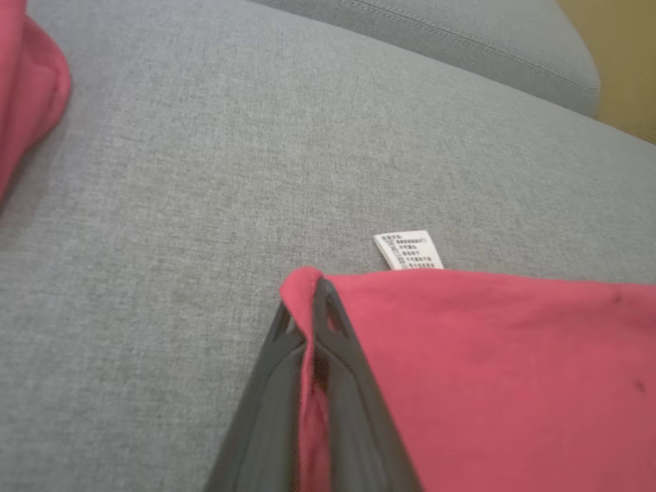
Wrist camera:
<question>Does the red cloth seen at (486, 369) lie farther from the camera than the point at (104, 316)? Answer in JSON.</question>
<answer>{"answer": true}</answer>
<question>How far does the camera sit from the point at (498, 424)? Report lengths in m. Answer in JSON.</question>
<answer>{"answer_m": 0.109}</answer>
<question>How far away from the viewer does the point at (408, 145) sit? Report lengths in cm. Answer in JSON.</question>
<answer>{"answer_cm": 17.3}</answer>
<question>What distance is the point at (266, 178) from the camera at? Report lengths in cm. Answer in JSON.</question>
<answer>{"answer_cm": 13.3}</answer>
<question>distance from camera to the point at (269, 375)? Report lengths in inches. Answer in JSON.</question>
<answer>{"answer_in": 2.7}</answer>
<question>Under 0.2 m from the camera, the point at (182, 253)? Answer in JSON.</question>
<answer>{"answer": true}</answer>
